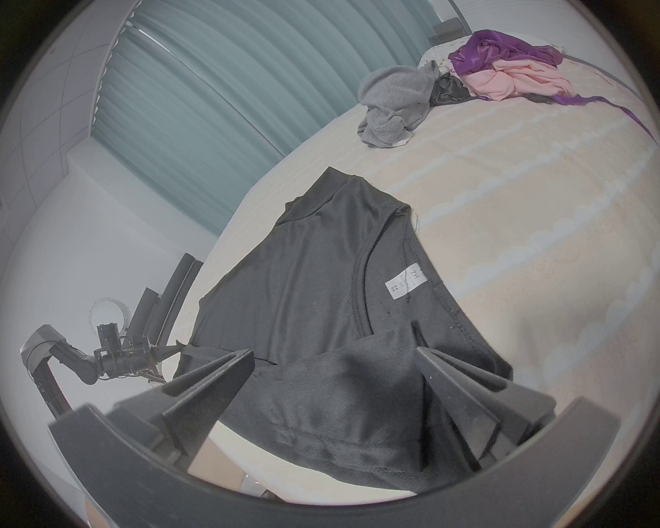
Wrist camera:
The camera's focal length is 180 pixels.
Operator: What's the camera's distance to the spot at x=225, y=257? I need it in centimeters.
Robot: 58.6
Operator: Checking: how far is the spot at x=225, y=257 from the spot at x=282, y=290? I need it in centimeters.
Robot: 46.6
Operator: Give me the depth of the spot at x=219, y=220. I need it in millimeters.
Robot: 2136
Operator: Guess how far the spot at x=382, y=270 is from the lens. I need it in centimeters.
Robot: 16.2
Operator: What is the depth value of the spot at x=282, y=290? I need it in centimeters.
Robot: 24.1
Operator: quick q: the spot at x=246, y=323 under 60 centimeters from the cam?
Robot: Yes.
